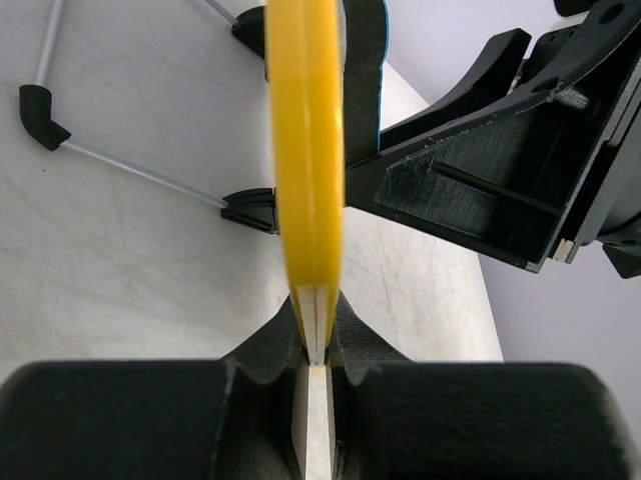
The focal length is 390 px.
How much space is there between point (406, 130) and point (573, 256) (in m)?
0.086

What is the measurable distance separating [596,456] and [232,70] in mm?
303

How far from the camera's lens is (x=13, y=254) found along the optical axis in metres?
0.143

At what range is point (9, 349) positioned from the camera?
135 millimetres

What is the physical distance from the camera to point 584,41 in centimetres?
13.8

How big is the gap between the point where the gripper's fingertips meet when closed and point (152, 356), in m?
0.087

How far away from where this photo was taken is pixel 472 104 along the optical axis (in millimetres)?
182

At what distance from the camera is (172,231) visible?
204 mm

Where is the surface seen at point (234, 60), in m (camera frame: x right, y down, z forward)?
(-0.065, -0.137, 0.286)

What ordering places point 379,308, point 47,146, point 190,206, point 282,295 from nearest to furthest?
point 47,146, point 190,206, point 282,295, point 379,308

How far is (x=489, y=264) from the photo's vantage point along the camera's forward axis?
87.0 centimetres

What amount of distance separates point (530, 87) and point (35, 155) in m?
0.192

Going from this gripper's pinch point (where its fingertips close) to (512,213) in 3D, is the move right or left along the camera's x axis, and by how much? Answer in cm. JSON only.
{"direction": "right", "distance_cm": 7.5}

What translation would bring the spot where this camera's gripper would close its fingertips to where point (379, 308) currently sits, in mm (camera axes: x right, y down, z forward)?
(56, 43, 234)

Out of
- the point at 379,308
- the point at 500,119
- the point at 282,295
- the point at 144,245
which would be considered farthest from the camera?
the point at 379,308

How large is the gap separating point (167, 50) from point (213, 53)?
4.3cm

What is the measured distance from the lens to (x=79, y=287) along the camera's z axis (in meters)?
0.159

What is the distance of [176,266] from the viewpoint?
0.201 m

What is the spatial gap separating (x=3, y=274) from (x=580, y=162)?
0.209 meters

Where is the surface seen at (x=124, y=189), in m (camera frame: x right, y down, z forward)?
(-0.095, -0.027, 0.187)

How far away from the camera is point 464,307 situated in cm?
65.8

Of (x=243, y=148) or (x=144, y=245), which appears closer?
(x=144, y=245)

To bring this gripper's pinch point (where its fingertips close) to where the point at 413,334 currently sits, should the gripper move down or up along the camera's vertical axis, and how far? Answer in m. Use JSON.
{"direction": "down", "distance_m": 0.082}

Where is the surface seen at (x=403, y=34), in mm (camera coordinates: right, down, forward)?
(121, -321, 590)

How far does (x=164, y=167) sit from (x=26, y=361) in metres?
0.112

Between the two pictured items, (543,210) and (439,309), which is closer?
(543,210)

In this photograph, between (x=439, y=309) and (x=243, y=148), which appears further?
(x=439, y=309)
